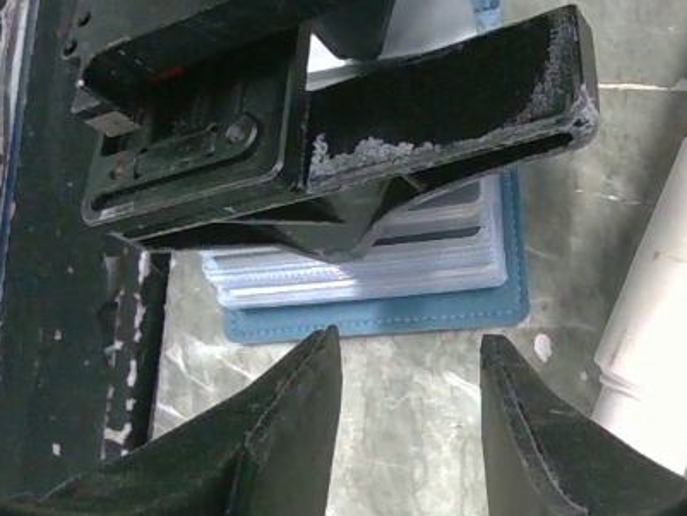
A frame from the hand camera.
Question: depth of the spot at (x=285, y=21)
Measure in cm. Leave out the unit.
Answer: 12.6

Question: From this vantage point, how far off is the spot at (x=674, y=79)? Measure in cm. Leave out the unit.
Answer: 22.1

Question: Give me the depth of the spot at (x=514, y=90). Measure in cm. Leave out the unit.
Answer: 11.3

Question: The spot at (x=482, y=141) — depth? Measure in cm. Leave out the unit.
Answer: 11.4

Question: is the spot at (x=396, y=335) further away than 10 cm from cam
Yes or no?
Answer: Yes

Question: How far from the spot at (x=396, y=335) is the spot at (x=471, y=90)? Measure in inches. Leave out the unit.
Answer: 5.5

